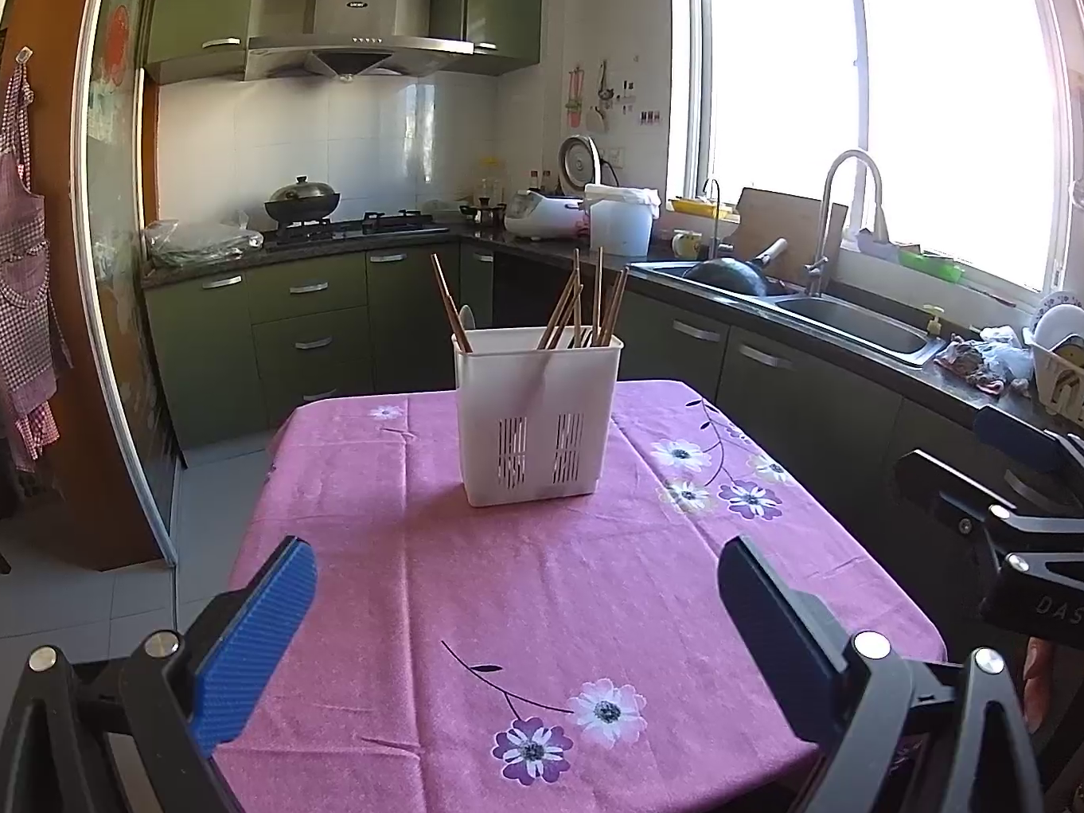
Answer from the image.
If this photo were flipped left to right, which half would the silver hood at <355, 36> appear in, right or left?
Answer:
right
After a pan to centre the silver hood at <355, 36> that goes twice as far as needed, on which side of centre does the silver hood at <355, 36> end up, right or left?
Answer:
right
